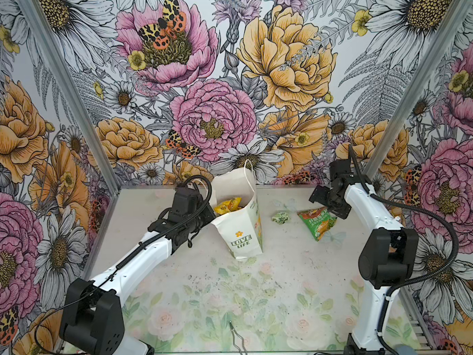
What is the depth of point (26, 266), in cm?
72.5
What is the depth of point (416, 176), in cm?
92.6
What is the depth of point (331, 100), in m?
0.954
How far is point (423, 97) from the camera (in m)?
0.889
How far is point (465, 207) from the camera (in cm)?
73.9
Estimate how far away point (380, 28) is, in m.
0.788
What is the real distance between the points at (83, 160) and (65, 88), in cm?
25.6
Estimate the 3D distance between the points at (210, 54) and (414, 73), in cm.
69.4
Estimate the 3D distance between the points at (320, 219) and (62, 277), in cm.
97.0
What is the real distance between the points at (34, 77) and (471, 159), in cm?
126.7
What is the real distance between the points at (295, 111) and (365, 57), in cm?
27.1
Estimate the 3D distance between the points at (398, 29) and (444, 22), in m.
0.120
